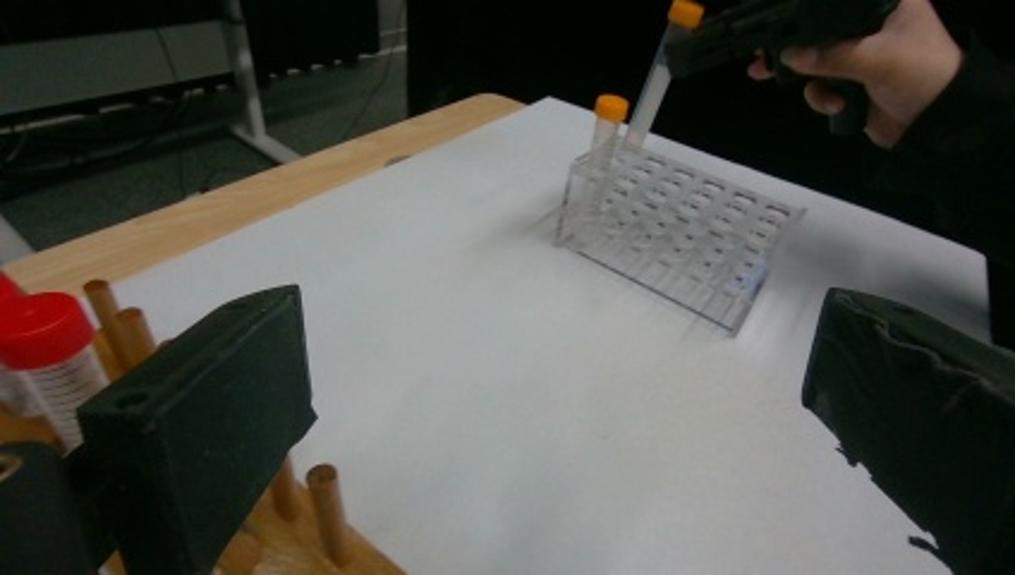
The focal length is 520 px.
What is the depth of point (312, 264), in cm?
37.2
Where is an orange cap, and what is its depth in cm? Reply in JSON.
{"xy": [611, 104], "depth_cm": 35.2}
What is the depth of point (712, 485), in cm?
27.0
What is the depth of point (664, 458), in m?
0.280
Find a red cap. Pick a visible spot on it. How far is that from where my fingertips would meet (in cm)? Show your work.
Where the fingertips would meet: pixel (551, 322), depth ≈ 11.4 cm
Red cap: pixel (46, 331), depth ≈ 13.3 cm
Ahead = object depth - fingertip depth = 13.3 - 11.4 = 1.9 cm
Right of the fingertips ≈ -12.8 cm
Down from the fingertips ≈ 0.4 cm
Total distance = √(ahead² + right² + down²) = √(1.9² + (-12.8)² + 0.4²) = 12.9 cm
